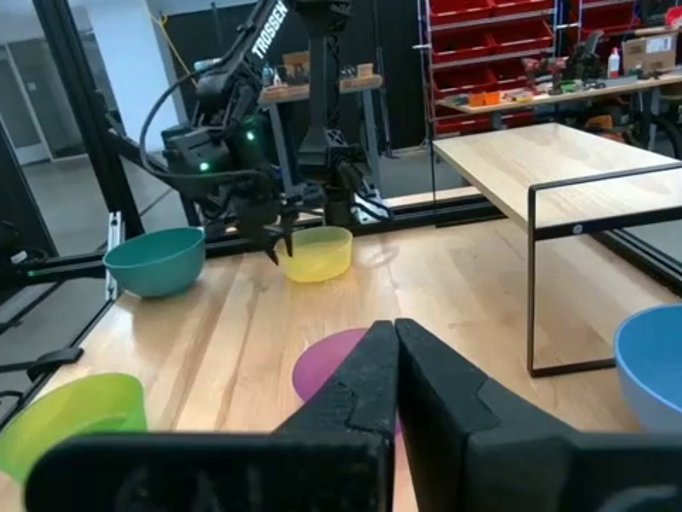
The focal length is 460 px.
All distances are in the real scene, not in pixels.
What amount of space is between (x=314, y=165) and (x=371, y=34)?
3.781 metres

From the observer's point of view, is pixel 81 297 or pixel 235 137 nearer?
pixel 235 137

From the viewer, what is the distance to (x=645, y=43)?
3143mm

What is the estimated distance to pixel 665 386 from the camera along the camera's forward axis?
35.4cm

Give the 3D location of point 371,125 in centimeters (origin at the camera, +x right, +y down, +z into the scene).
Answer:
(19.6, -83.3, 295.0)

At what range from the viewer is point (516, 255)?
2.120ft

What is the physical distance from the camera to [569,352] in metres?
0.437

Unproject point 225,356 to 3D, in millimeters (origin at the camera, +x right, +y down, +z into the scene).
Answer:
(-131, 113, 520)

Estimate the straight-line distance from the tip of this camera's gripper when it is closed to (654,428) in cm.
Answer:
28.6

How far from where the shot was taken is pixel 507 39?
13.453ft

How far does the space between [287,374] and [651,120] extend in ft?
11.688

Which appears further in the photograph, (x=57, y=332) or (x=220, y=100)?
(x=57, y=332)

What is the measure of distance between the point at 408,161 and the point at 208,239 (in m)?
3.999

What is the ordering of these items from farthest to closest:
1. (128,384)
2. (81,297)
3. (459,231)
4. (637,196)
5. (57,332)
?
(81,297) > (57,332) > (459,231) > (128,384) > (637,196)

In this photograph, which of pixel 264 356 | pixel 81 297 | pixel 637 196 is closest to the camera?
pixel 637 196

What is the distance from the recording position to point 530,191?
0.352m

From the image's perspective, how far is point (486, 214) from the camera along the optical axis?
2.577ft

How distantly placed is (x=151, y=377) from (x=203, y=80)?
384 millimetres

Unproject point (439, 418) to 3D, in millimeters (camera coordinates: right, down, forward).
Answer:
(15, 24, 69)

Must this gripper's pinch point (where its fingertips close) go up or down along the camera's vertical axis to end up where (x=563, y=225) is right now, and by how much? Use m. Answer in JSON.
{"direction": "up", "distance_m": 0.043}

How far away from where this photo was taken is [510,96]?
9.885 ft

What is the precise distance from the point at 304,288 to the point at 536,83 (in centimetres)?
315.0

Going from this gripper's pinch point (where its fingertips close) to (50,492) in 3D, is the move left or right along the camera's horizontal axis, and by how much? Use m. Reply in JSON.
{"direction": "left", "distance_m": 0.035}

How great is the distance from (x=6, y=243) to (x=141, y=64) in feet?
12.189

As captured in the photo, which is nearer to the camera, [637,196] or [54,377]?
[637,196]

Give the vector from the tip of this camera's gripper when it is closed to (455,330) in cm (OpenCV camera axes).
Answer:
(11.3, 6.2, 39.2)

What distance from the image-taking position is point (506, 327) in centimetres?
48.9
